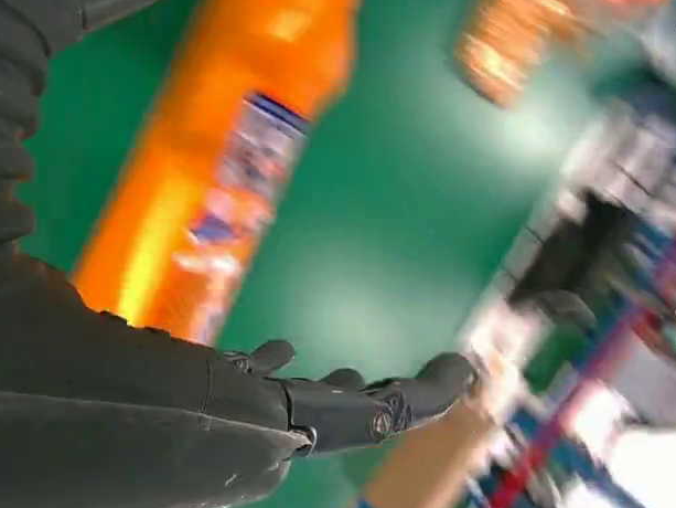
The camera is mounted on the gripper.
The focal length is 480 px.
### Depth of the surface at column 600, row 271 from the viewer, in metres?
0.893 m.

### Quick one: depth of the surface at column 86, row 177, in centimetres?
25.1 cm.

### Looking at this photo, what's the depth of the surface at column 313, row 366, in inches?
20.0 in.

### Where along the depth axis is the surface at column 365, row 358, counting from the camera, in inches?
23.0 in.

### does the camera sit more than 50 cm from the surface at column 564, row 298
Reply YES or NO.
YES.

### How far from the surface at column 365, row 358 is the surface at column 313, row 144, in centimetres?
31.6 cm.

